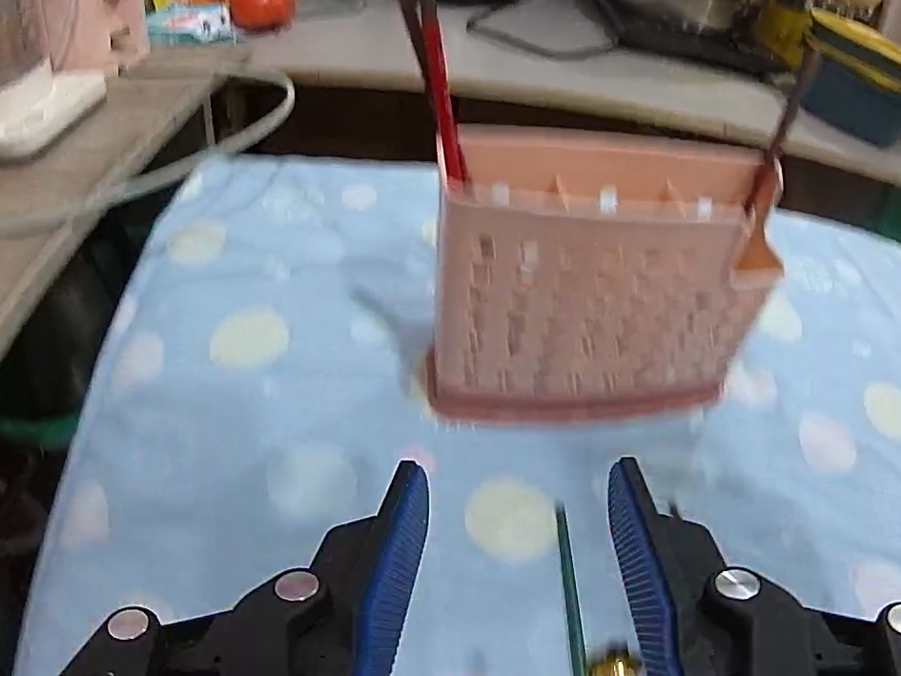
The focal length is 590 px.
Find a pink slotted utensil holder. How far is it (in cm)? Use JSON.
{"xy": [592, 303], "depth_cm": 27.3}
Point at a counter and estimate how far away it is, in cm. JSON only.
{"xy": [516, 55], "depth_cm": 68.0}
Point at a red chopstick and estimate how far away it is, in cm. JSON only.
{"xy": [435, 84], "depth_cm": 24.6}
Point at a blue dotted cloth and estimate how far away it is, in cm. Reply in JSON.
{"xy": [230, 389], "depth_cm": 31.3}
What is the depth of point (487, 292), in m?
0.263
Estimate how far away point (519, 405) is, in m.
0.321
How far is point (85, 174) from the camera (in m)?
0.347
